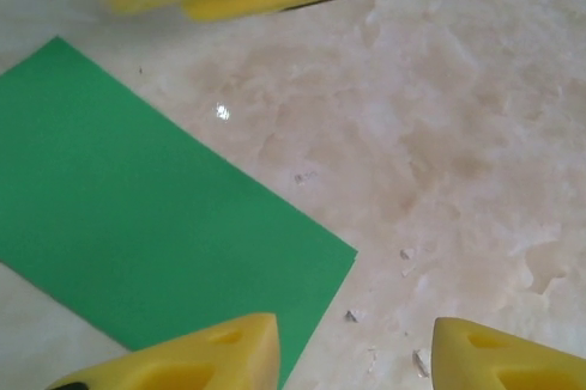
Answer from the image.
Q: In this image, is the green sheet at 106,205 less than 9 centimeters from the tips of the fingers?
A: Nope.
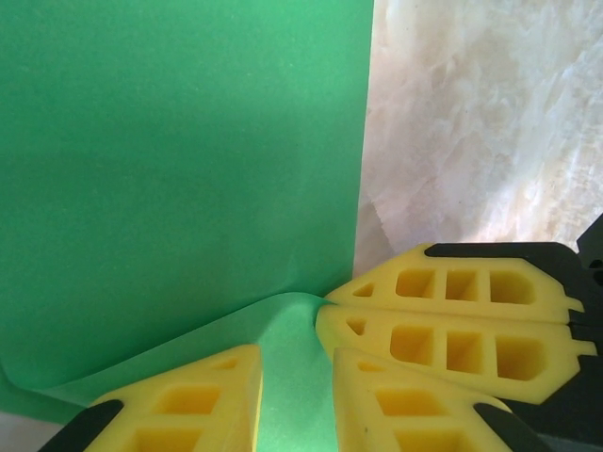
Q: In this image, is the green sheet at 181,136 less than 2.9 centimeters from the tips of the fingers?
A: Nope.
